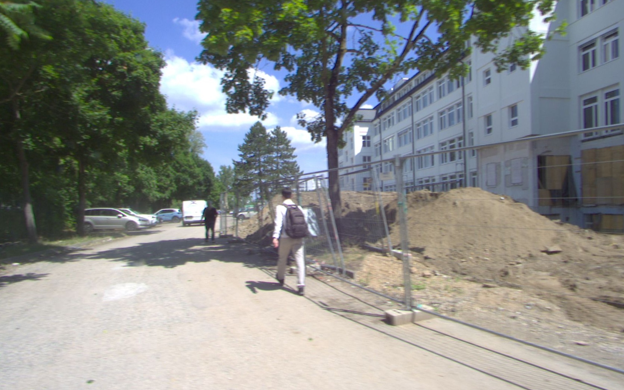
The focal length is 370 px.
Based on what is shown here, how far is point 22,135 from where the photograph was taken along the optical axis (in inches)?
524

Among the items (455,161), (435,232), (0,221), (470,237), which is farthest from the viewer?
(455,161)

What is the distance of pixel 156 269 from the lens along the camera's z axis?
848 cm

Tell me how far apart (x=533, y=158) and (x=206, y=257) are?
26238mm

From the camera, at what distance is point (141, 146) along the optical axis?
18.8 meters

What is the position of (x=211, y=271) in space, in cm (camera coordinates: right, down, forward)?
(-221, 164, 811)

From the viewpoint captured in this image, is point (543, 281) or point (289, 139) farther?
point (289, 139)

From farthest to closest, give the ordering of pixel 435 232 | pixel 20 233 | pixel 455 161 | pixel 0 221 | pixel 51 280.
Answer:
pixel 455 161, pixel 20 233, pixel 0 221, pixel 435 232, pixel 51 280

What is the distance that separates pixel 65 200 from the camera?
2433 cm

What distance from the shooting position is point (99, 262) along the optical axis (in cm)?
989

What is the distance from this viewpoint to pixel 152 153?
64.3 feet

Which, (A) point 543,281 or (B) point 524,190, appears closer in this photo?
(A) point 543,281

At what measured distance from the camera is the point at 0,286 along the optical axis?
7042mm

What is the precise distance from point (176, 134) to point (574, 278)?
17.4m

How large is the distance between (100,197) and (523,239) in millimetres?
32193

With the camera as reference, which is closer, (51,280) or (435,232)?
(51,280)

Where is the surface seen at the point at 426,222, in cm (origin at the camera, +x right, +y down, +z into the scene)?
(347, 79, 1099)

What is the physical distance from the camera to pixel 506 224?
993 centimetres

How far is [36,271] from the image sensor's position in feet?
28.2

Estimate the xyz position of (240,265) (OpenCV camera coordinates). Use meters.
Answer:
(-1.70, 1.63, 8.77)

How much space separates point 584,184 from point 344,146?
23084 millimetres

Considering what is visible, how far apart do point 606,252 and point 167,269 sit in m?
11.3

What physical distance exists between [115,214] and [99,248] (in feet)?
50.9
